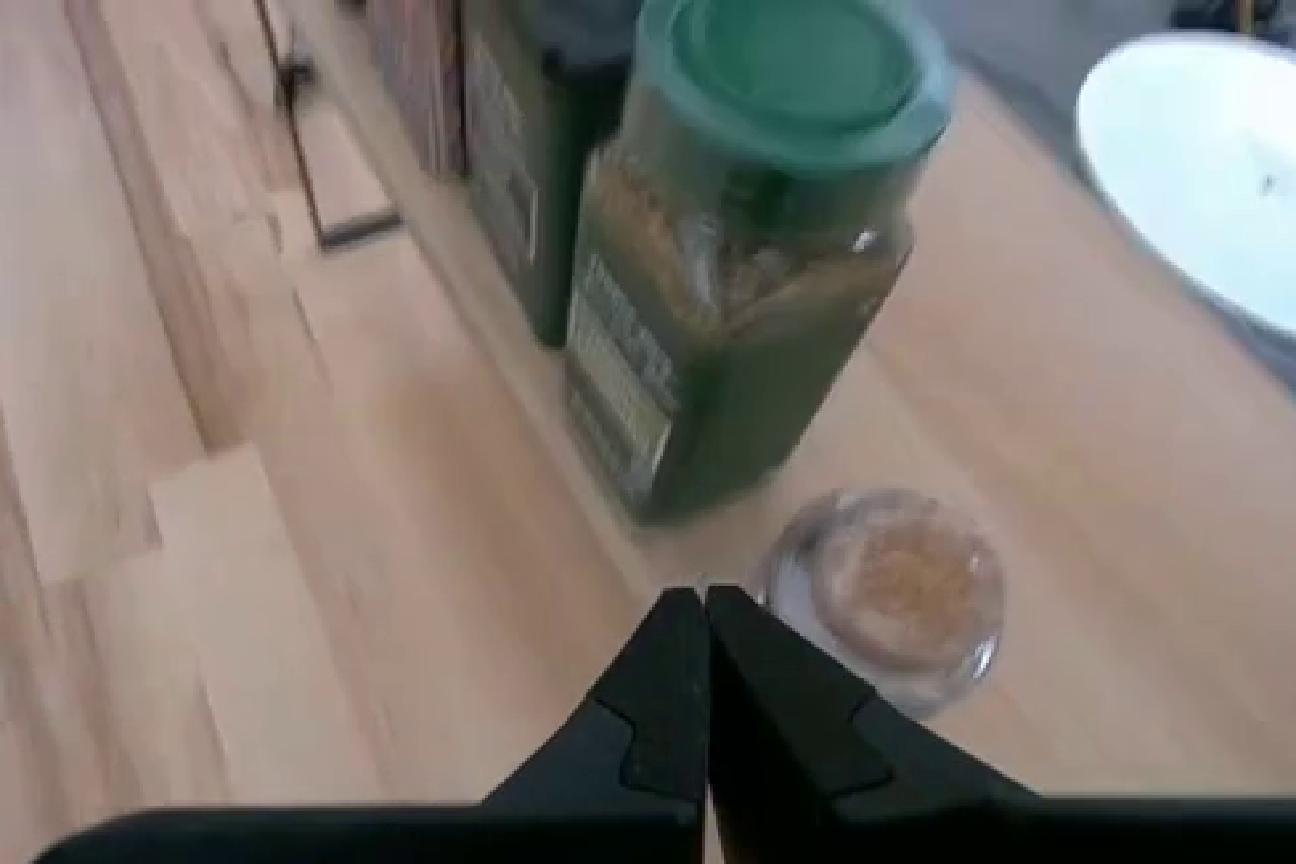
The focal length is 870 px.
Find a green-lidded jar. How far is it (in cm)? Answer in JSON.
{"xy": [746, 237], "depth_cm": 12.0}
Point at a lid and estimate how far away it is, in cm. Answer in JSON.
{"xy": [809, 80], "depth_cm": 11.4}
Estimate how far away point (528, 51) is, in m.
0.157
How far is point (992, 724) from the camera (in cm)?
19.0
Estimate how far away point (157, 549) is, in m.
0.335
